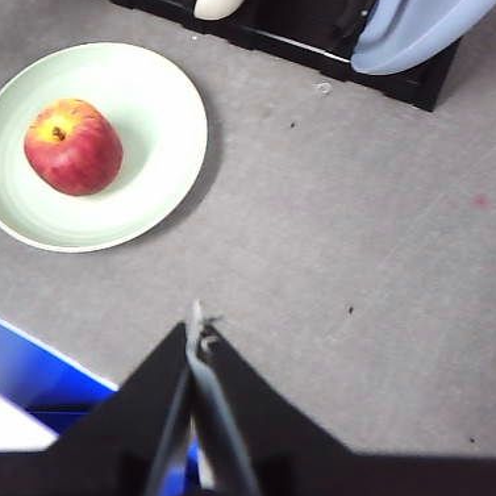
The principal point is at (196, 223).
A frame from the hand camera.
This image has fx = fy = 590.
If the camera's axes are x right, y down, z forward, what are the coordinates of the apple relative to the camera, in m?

(-0.091, -0.057, 0.441)

